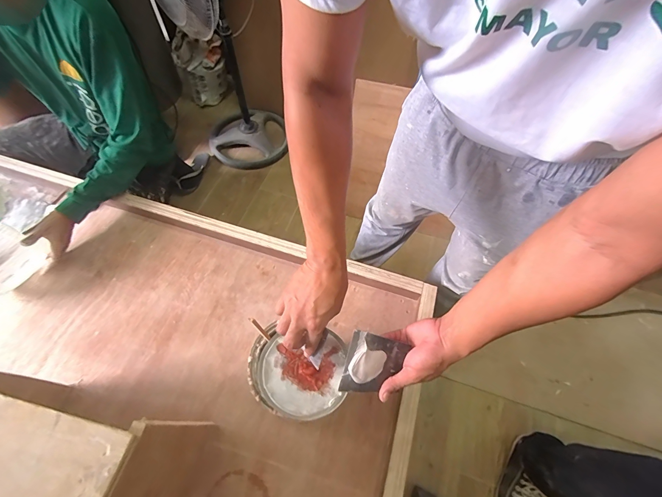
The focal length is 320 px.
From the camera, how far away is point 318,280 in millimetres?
458

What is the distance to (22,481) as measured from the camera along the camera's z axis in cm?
35.5

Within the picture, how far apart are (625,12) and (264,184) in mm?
1366

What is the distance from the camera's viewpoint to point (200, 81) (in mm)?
1594

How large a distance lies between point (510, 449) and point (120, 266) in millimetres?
1240

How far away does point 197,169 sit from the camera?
143.2 cm

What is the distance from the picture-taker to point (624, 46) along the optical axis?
8.09 inches

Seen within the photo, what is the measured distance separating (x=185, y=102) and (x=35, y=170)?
1.001 metres

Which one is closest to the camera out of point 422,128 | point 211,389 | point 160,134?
point 422,128

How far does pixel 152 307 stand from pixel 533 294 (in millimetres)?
805

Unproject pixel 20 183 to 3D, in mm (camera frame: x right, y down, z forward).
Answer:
(-947, -199, 962)

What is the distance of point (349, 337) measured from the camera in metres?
0.774

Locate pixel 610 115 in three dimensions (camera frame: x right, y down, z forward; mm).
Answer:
(197, -94, 222)

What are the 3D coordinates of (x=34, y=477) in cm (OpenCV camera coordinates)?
(-33.7, 26.0, 35.8)

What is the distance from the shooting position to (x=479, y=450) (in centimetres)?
95.1

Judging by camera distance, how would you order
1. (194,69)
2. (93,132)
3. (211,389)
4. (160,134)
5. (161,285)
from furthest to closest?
1. (194,69)
2. (160,134)
3. (93,132)
4. (161,285)
5. (211,389)

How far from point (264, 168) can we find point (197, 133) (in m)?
0.437

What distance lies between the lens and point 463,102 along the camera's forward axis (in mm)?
315

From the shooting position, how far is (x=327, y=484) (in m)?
0.622

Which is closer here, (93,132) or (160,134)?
(93,132)

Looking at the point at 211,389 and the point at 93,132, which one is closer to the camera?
the point at 211,389

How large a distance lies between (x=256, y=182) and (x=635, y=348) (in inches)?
64.27

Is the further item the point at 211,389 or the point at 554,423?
the point at 554,423
